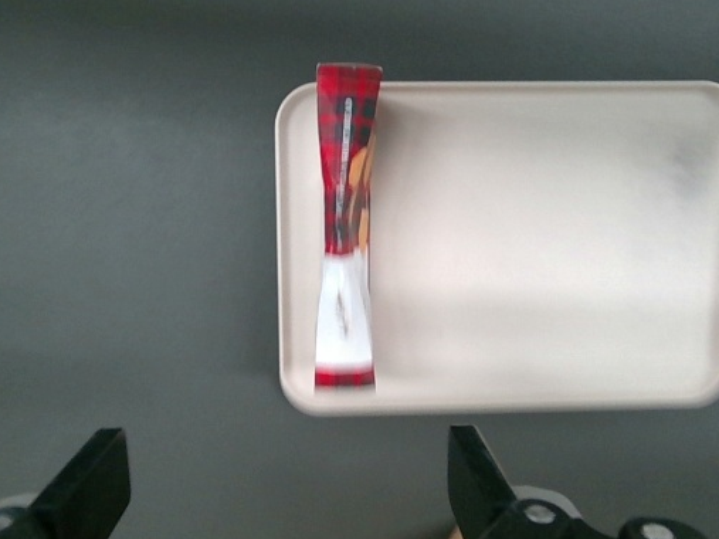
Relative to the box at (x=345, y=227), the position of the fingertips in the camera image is lower.
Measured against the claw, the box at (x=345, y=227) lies right.
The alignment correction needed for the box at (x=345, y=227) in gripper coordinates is 0.03 metres to the right and 0.04 metres up.
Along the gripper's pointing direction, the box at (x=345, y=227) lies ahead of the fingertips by 0.19 metres.
